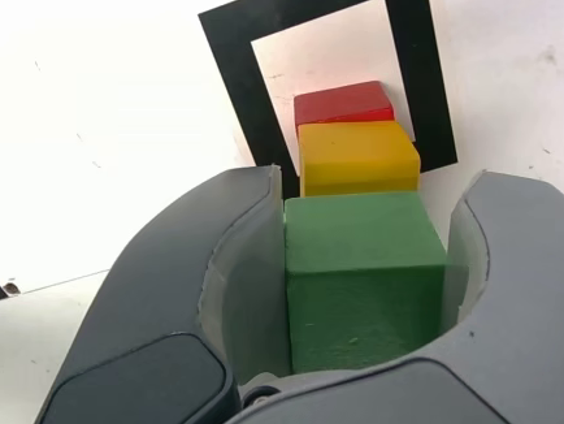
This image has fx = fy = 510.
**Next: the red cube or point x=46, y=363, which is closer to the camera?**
the red cube

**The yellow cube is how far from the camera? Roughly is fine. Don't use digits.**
seventeen centimetres

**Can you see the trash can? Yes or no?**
no

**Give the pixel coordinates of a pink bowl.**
not in this picture

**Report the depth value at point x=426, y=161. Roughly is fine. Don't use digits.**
twenty-six centimetres

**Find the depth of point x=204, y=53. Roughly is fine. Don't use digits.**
twenty-three centimetres

